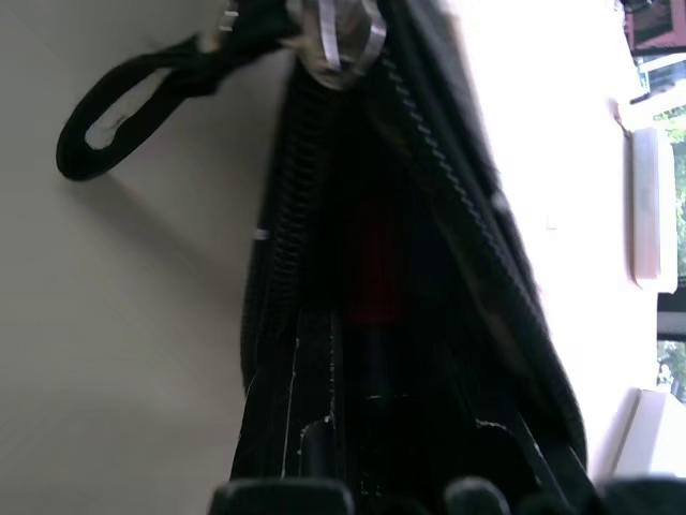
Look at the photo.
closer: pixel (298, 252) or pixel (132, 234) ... pixel (298, 252)
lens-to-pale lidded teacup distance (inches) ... No pale lidded teacup in this image
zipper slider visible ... Yes
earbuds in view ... No
